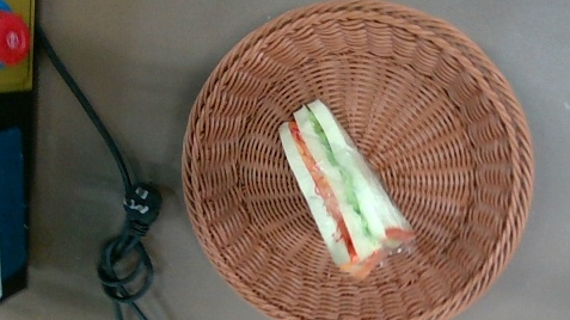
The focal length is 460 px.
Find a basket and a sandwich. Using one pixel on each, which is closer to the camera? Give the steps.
Basket: pixel (424, 105), depth ≈ 39.5 cm
Sandwich: pixel (363, 228), depth ≈ 33.2 cm
Compare the depths: 33.2 < 39.5
Closer: sandwich
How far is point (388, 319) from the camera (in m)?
0.43
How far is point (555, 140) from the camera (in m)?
0.40
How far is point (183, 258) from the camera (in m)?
0.50
